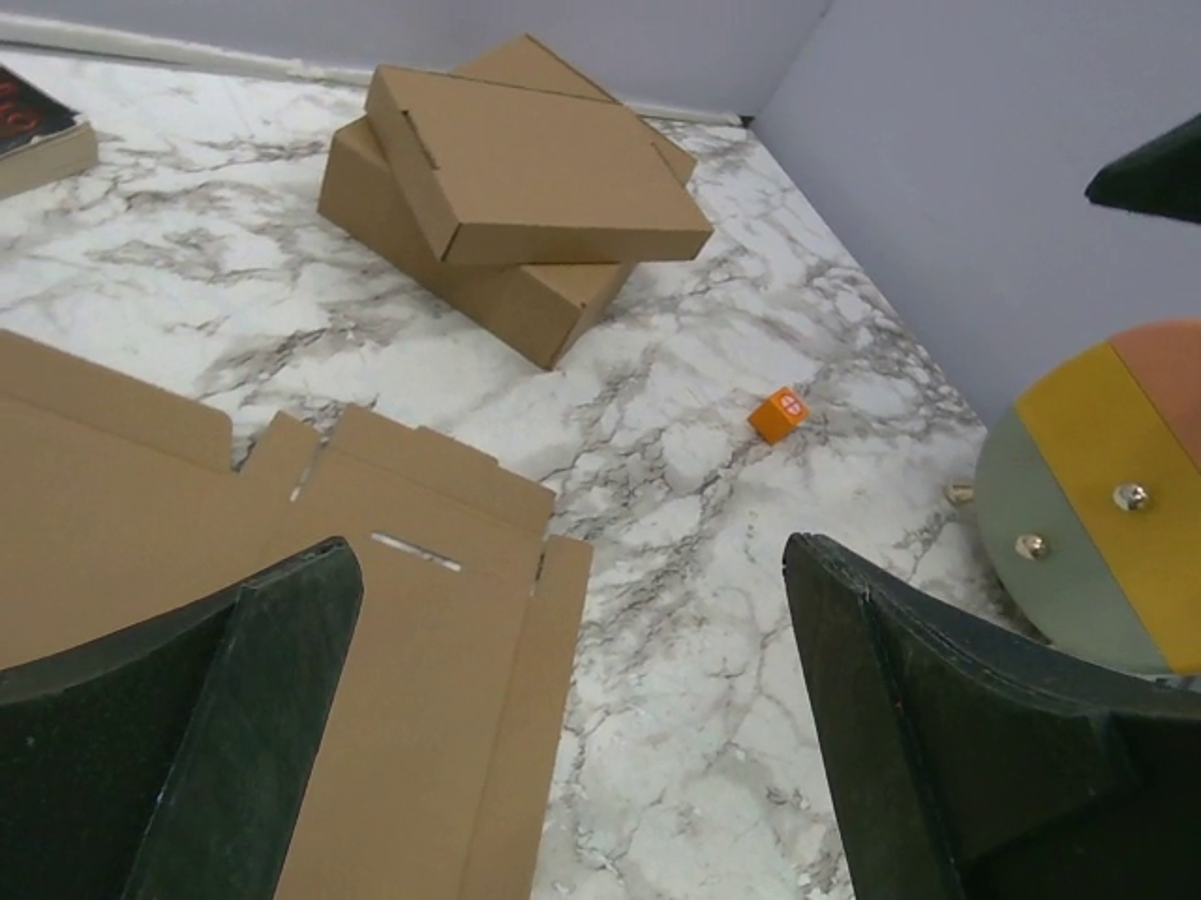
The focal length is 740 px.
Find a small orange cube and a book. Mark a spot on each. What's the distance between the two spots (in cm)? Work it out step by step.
Small orange cube: at (781, 411), depth ≈ 54.6 cm
Book: at (47, 139), depth ≈ 38.2 cm
Gap across the image ≈ 44.3 cm
Depth gap = 54.6 - 38.2 = 16.4 cm
Straight-line distance = √(gap across the image² + depth gap²) = √(44.3² + 16.4²) = 47.2 cm
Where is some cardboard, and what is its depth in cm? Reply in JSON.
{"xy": [515, 177], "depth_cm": 43.4}
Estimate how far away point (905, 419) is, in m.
0.68
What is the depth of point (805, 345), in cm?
66.8
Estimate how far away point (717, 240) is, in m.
0.70
